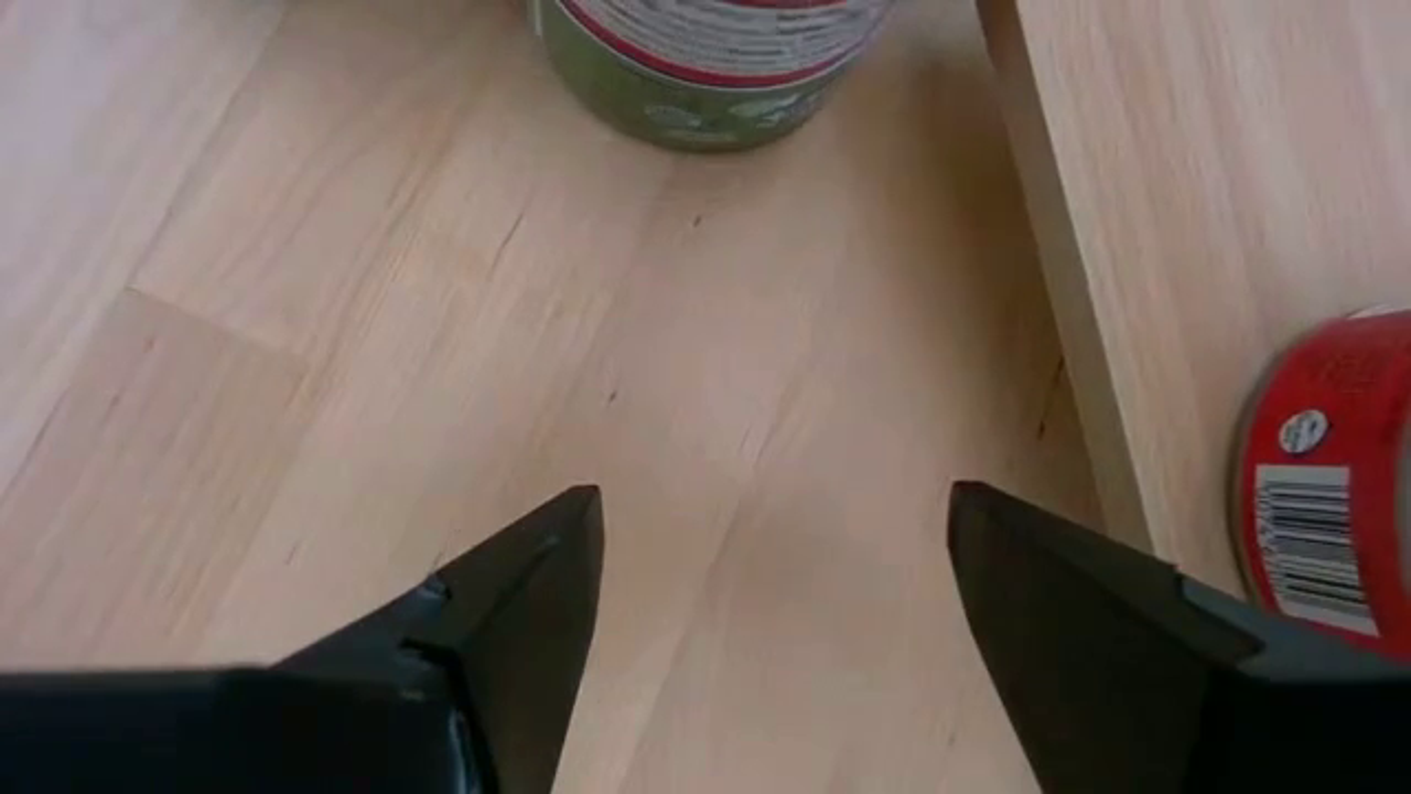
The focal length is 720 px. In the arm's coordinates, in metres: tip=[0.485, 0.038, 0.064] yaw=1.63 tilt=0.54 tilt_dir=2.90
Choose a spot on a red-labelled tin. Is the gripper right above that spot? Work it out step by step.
Red-labelled tin: pixel (1319, 475)
Spot straight below the gripper: (700, 515)
Error right in the picture ≈ 0.100 m
Error up in the picture ≈ 0.007 m
Picture right, in the arm's axes = (cos(yaw), sin(yaw)) = (cos(1.63), sin(1.63)) = (-0.059, 0.998)
Picture up, in the arm's axes = (-sin(yaw), cos(yaw)) = (-0.998, -0.059)
Move = error right × picture right + error up × picture up = 0.100 × (-0.059, 0.998) + 0.007 × (-0.998, -0.059) = (-0.013, 0.099) m
New position = tip + move = (0.485, 0.038) + (-0.013, 0.099) = (0.472, 0.137) m
Length of the move = √((-0.013)² + 0.099²) = 0.100 m
Lined up (within 0.02 m)? 0.100 ≥ 0.02, so no
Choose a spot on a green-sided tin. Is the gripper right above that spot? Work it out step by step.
Green-sided tin: pixel (702, 73)
Spot straight below the gripper: (700, 515)
Error right in the picture ≈ -0.008 m
Error up in the picture ≈ 0.083 m
Picture right, in the arm's axes = (cos(yaw), sin(yaw)) = (cos(1.63), sin(1.63)) = (-0.059, 0.998)
Picture up, in the arm's axes = (-sin(yaw), cos(yaw)) = (-0.998, -0.059)
Move = error right × picture right + error up × picture up = -0.008 × (-0.059, 0.998) + 0.083 × (-0.998, -0.059) = (-0.082, -0.013) m
New position = tip + move = (0.485, 0.038) + (-0.082, -0.013) = (0.403, 0.025) m
Length of the move = √((-0.082)² + (-0.013)²) = 0.083 m
Lined up (within 0.02 m)? 0.083 ≥ 0.02, so no
